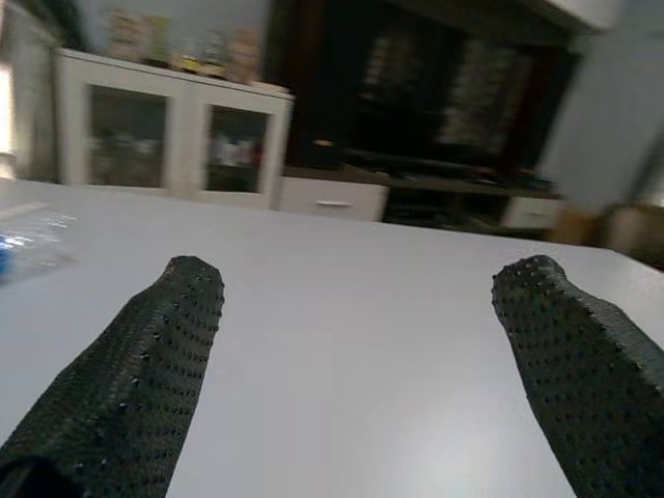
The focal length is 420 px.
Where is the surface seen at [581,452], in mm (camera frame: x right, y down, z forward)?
(42, 35, 71)

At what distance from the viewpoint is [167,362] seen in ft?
0.231

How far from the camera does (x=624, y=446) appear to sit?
0.062m

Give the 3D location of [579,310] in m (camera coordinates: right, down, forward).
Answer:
(0.043, 0.012, 0.074)

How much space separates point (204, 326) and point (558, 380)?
7.1cm

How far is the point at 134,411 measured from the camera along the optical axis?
60mm

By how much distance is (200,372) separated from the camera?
8.6cm

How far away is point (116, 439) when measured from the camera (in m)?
0.057

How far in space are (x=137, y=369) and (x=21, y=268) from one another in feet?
1.382

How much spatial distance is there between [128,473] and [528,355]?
77 mm

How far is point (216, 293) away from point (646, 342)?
3.28 inches

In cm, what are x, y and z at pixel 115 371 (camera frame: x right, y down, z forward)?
(-3.1, 1.8, 6.1)

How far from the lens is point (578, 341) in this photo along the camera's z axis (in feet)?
0.238

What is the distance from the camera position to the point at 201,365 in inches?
3.45

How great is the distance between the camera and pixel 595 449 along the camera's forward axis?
68 millimetres

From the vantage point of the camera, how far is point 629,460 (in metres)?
0.061

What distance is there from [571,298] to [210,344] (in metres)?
0.074

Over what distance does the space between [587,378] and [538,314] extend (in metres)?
0.017
